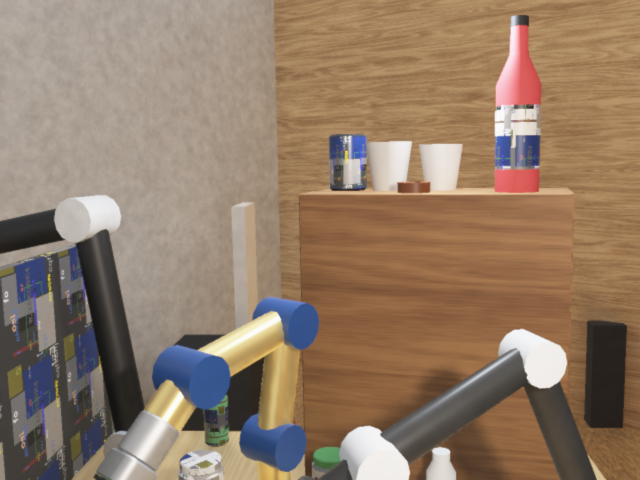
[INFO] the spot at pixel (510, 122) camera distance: 1.16 m.
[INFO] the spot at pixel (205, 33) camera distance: 3.98 m.
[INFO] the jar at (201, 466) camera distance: 1.09 m.
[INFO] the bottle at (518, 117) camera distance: 1.16 m.
